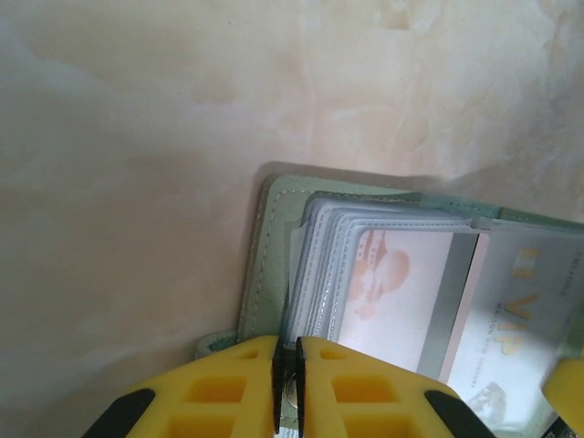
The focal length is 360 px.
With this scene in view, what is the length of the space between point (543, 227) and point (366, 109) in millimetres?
88

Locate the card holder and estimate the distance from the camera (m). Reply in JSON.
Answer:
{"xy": [265, 265], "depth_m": 0.089}

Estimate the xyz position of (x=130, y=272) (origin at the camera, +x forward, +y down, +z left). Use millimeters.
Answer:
(71, 10, 31)

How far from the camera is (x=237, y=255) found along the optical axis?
8.6 cm

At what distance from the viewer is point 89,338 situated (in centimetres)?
7.0

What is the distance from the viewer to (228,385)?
0.071 metres

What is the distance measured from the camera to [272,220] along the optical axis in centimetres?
8.7

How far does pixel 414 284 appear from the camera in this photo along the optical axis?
10.9cm

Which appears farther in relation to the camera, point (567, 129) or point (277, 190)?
point (567, 129)

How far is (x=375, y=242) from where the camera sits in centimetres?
9.8

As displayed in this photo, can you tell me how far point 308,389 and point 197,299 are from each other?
0.108ft

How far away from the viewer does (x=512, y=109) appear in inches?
5.65

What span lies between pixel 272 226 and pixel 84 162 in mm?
42

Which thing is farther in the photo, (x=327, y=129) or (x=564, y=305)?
(x=564, y=305)

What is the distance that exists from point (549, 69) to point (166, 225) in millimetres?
173

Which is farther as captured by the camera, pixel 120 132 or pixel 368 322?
pixel 368 322

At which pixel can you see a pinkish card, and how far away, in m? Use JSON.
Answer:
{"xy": [401, 292], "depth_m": 0.107}

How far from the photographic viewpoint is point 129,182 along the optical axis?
0.067m

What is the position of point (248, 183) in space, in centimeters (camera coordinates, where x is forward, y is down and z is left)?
(8.2, -0.9, 0.8)
